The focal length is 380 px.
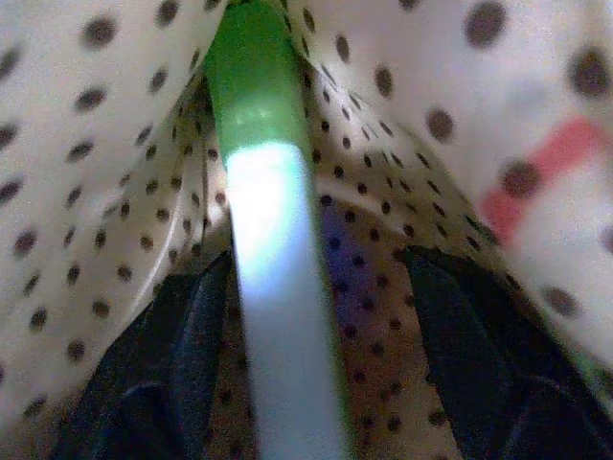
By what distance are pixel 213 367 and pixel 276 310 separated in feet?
0.060

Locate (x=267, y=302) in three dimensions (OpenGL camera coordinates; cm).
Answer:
(-0.8, -1.6, -8.5)

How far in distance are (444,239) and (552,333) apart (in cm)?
3.5

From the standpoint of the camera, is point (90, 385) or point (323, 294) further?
point (323, 294)

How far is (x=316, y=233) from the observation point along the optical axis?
0.093 m

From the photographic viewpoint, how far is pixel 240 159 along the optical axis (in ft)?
0.287

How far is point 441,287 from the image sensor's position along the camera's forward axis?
0.082m

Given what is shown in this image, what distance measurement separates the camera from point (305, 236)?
0.293 ft

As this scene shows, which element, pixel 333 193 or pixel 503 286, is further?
pixel 333 193

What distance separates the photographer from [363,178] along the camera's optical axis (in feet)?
0.343

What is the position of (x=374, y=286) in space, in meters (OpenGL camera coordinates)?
(0.021, -0.016, -0.110)

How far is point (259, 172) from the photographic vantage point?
0.087 m

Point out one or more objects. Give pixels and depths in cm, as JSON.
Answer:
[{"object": "bright green marker", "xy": [251, 77], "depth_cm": 8.8}]

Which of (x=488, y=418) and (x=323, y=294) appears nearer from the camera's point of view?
(x=488, y=418)

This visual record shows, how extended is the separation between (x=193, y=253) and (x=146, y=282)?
1.5cm

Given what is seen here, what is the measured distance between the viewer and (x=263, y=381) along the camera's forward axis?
0.083 metres

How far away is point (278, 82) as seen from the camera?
0.089 metres

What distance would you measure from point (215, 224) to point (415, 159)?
0.059 meters
